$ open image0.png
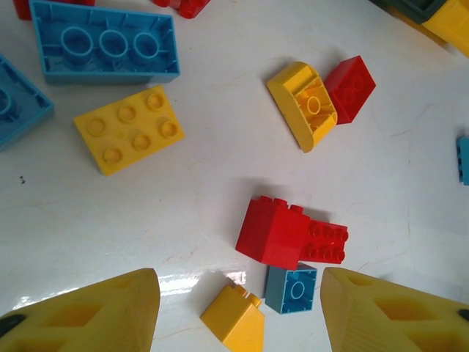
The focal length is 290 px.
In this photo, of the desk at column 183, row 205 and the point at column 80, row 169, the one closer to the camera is the point at column 80, row 169.
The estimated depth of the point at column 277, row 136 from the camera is 22 centimeters.
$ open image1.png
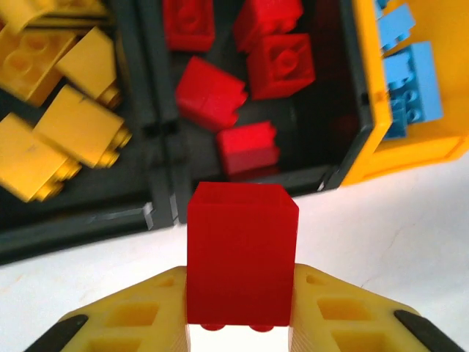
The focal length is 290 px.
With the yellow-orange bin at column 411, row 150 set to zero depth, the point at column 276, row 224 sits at -14 centimeters.
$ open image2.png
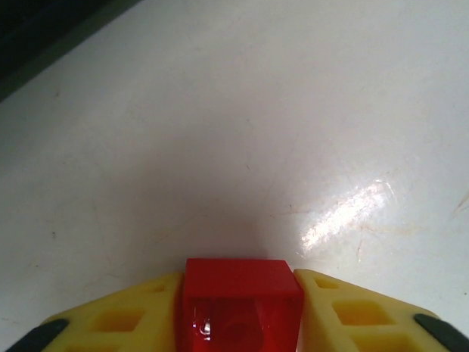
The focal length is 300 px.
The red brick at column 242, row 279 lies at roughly 8 centimeters from the camera.
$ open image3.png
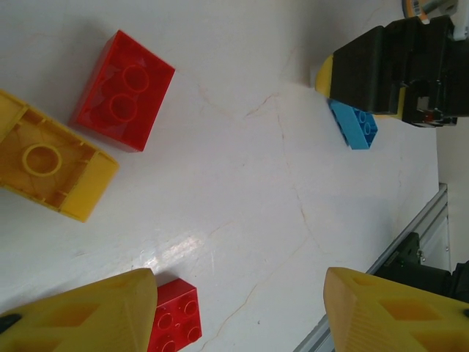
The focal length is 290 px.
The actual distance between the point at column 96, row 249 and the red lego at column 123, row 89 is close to 8 centimeters.
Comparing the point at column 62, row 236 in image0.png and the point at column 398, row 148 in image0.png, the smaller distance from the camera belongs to the point at column 62, row 236 in image0.png.
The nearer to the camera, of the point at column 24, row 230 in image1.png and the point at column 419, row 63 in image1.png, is the point at column 24, row 230 in image1.png.
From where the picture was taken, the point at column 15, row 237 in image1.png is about 15 centimeters away.
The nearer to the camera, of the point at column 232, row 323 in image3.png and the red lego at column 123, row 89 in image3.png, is the red lego at column 123, row 89 in image3.png.
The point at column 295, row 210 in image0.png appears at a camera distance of 20 centimeters.
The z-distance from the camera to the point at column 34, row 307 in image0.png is 7 centimeters.
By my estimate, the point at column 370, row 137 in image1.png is 17 centimeters from the camera.
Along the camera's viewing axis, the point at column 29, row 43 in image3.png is 13 centimeters out.
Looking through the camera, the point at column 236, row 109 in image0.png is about 20 centimeters away.
